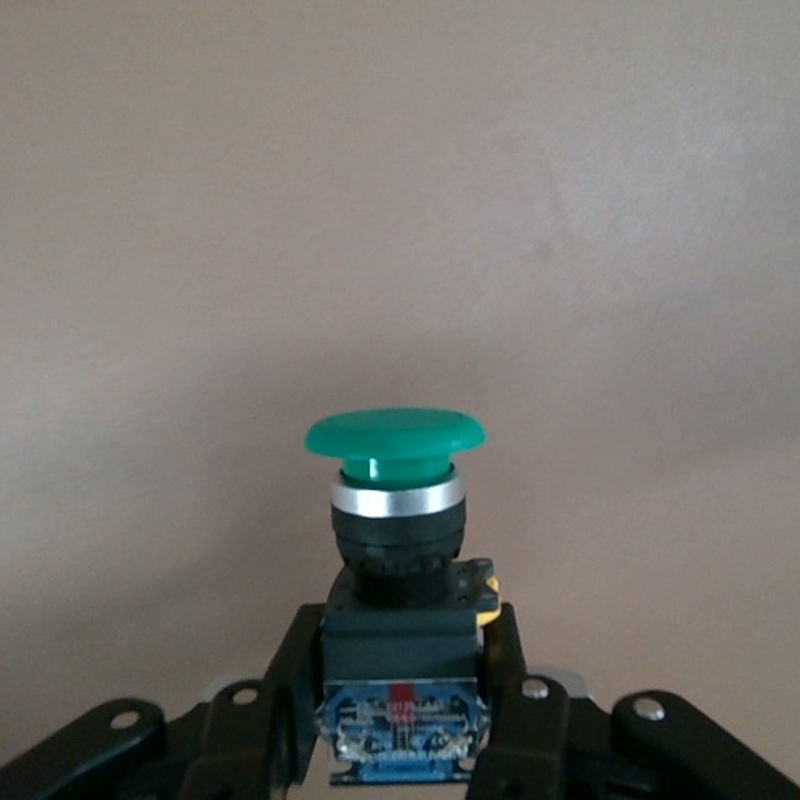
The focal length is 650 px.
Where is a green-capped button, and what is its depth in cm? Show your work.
Location: (394, 449)
Edge pixels: (307, 447), (474, 447)
Apparent size = 474 - 307 = 167 px
True size ~ 3.5 cm
Distance from the camera = focal length * true size / apparent size = 650 * 3.5 / 167 = 13.6 cm
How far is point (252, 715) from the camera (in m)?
0.110
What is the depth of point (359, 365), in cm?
28.9
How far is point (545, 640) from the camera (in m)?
0.310
